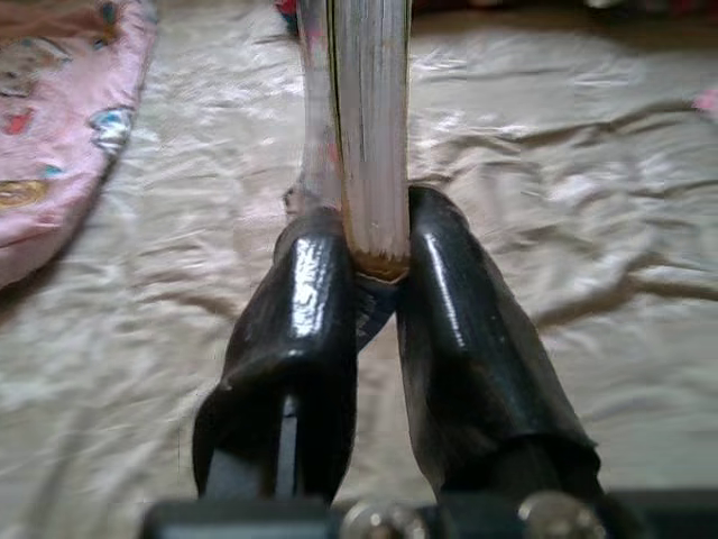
- Out of the spot at (486,138) and the spot at (408,277), which is closer in? Answer in a sentence.
- The spot at (408,277) is closest.
- How far from the spot at (229,154) is the spot at (640,279)? Tell me briefly.
- Just about 59.9 centimetres.
- Is distance camera to the spot at (229,154) smaller than 53 centimetres?
- no
- Tell me how far into the scene the spot at (120,89) sits, measured from the camera. Answer in a sentence.
- It's about 81.0 centimetres away.
- Ranking the spot at (266,198) and the spot at (668,307) by distance from the camera, which comes out farther? Tell me briefly.
- Looks like the spot at (266,198).
- distance the spot at (266,198) and the spot at (486,138)
Answer in a sentence.
- It's about 35.2 centimetres.
- Given 67 centimetres, is the spot at (640,279) nearer the camera than that?
- yes
